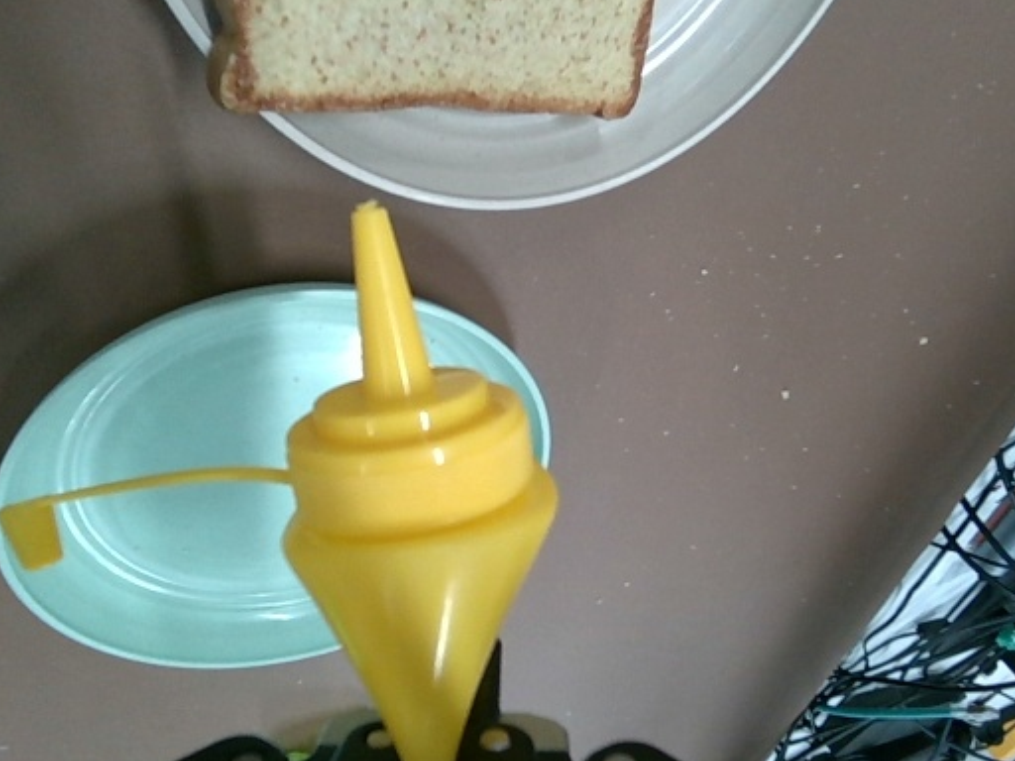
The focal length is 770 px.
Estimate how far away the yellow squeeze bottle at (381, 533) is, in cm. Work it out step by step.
Real span ≈ 3.6 cm
Edges: (300, 510), (524, 575)
Span in pixels = √((524 − 300)² + (575 − 510)²) = 233 px
Distance = focal length × real span ÷ span in pixels = 770 × 3.6 ÷ 233 = 11.9 cm
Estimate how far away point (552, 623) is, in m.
0.476
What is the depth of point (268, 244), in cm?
23.9
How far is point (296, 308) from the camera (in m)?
0.245
